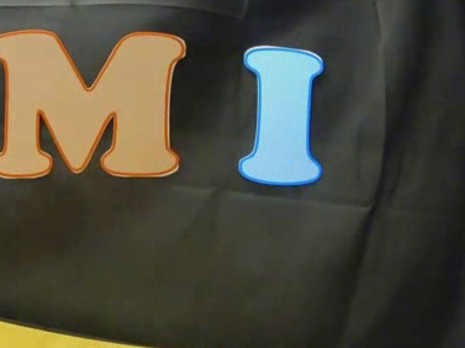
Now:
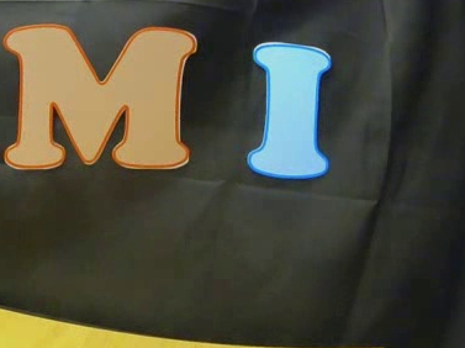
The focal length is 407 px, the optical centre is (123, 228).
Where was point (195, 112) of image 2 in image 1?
[185, 118]
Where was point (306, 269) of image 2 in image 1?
[299, 277]
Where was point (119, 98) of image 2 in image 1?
[106, 104]
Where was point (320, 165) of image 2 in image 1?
[312, 171]
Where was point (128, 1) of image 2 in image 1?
[116, 6]
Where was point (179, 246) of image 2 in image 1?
[169, 254]
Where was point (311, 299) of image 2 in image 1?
[305, 306]
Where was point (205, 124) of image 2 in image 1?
[195, 130]
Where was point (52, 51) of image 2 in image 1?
[38, 57]
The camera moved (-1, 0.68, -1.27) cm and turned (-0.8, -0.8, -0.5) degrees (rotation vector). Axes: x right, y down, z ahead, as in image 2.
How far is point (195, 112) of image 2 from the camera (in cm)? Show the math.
Match in image 1: (185, 118)
Lens distortion: too large to triangulate
Depth ~ 67.5 cm
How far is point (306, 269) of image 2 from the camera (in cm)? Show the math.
Match in image 1: (299, 277)
Lens distortion: too large to triangulate
Depth ~ 69.7 cm
